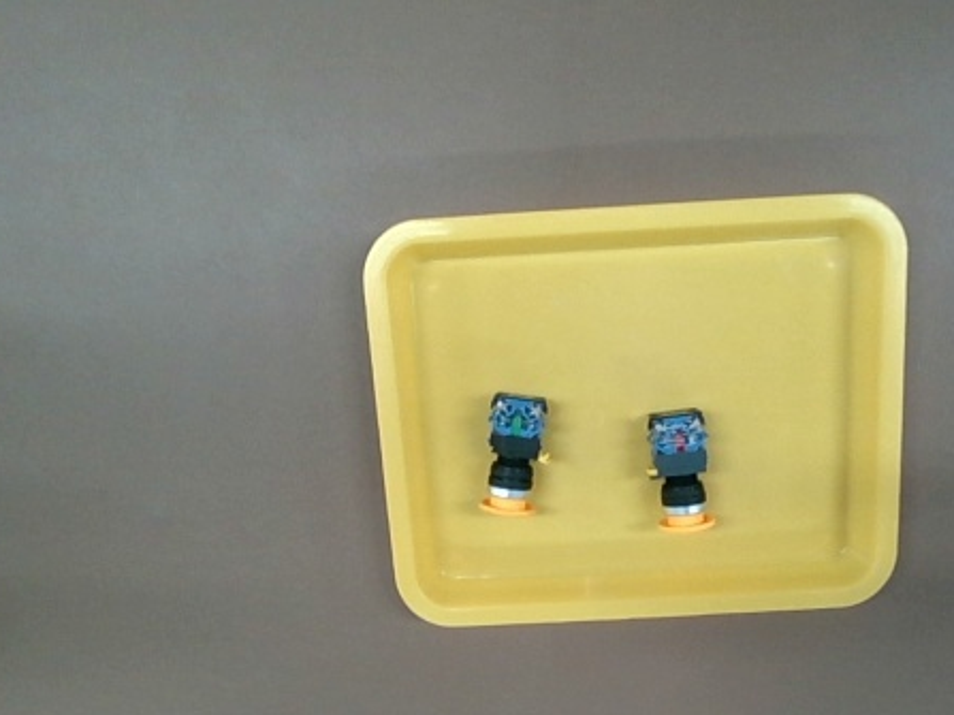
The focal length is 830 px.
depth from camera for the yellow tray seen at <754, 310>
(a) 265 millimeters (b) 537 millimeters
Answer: (b)
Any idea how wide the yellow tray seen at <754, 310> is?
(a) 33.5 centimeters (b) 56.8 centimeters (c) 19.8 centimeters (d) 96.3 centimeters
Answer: (a)
